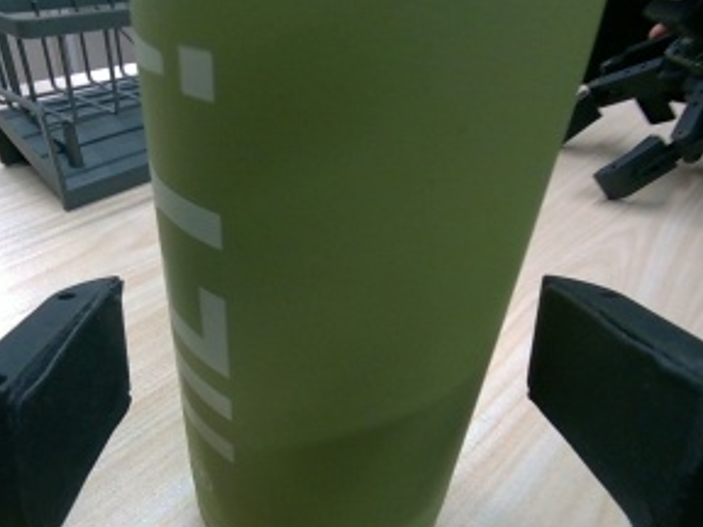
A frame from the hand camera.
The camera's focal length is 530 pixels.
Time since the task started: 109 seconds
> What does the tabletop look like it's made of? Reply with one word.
Wood
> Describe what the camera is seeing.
A tall green container with pale markings down one side fills the middle of the view, with a dark gripper finger on either side of it. It stands on a light wood-grain surface. A dark grey rack is behind it on the left, and some black mechanical parts are at the upper right.
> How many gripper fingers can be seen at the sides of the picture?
There are two gripper fingers.
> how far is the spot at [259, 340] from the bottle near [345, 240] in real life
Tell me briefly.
Close to 2.3 centimetres.
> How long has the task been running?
109 seconds
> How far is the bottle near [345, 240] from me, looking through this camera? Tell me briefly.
7.2 centimetres, roughly.
